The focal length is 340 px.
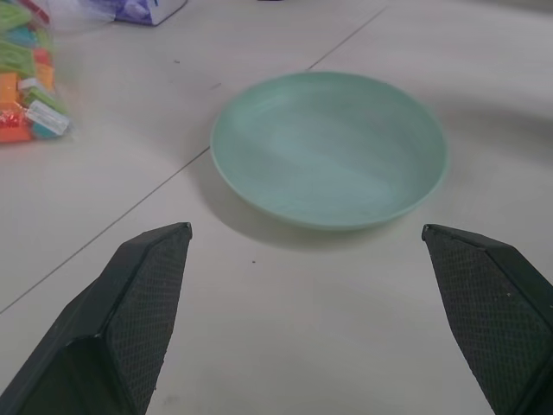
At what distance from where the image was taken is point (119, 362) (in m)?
0.06

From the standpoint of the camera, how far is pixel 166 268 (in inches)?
3.26

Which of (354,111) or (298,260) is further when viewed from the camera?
(354,111)

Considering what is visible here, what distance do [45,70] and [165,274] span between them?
38.5 cm

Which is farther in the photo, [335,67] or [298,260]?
[335,67]

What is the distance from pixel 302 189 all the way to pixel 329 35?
0.972ft

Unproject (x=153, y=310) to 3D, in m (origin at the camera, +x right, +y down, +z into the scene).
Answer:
(-0.027, 0.022, 0.074)

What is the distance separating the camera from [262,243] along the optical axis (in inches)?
9.63

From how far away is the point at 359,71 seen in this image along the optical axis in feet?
1.30

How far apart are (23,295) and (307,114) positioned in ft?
0.90

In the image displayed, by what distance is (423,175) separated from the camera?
0.892 feet

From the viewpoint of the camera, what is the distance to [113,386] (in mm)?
60

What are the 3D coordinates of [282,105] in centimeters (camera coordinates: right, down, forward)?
(0.5, -10.3, 34.0)

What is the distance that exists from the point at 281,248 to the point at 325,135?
128mm

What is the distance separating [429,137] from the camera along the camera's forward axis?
28.9cm

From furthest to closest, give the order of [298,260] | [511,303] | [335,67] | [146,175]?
[335,67] > [146,175] > [298,260] > [511,303]

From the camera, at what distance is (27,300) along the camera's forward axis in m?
0.23

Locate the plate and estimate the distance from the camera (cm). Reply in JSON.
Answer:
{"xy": [329, 148], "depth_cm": 30.4}
